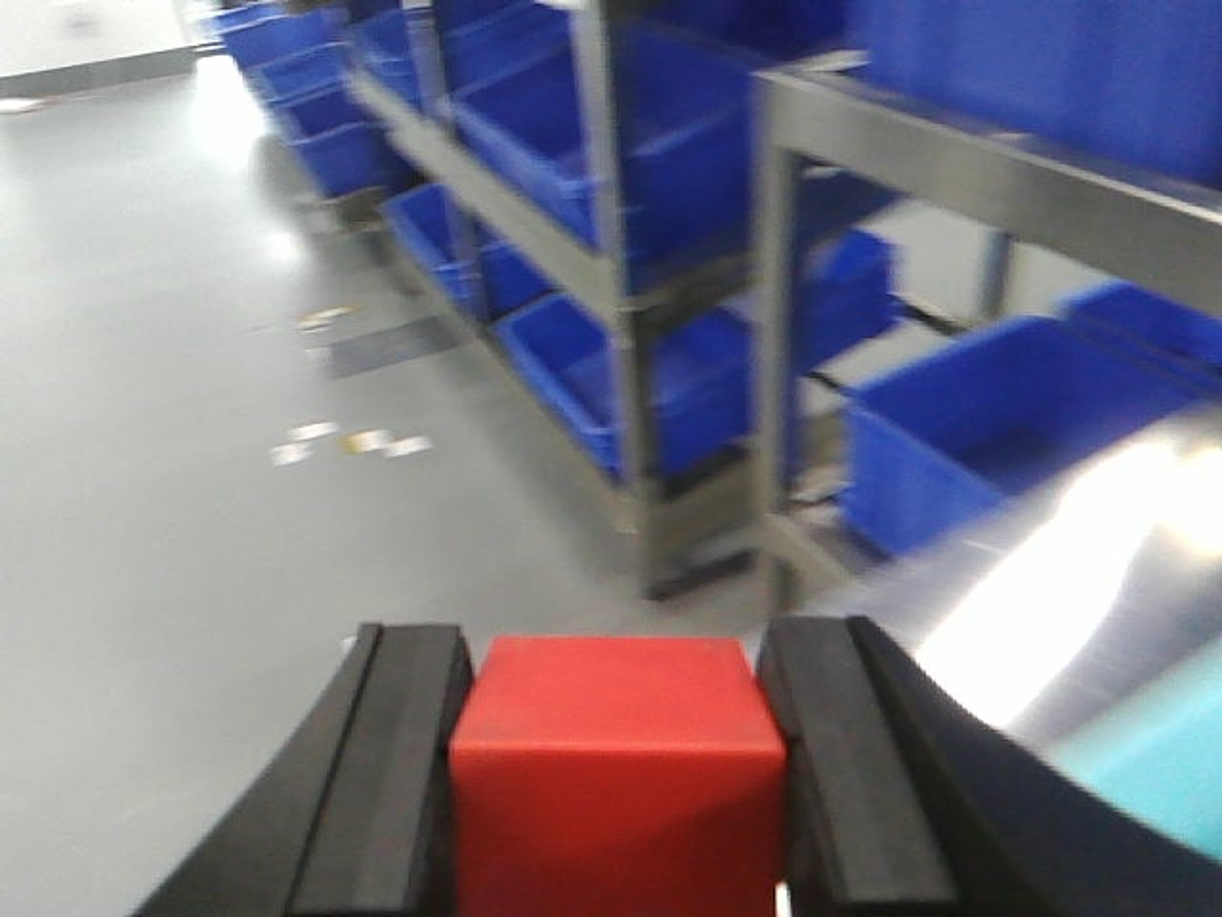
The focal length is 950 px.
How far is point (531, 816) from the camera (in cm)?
9.6
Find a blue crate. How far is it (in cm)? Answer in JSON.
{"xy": [558, 344], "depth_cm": 185.0}
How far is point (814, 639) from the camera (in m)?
0.107
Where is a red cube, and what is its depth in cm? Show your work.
Location: (617, 765)
Opposite edges: (453, 777), (781, 777)
Apparent size = 781 - 453 = 328 px
Actual size ~ 3.3 cm
Distance = focal length * actual size / apparent size = 950 * 3.3 / 328 = 9.6 cm
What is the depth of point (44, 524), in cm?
177.7
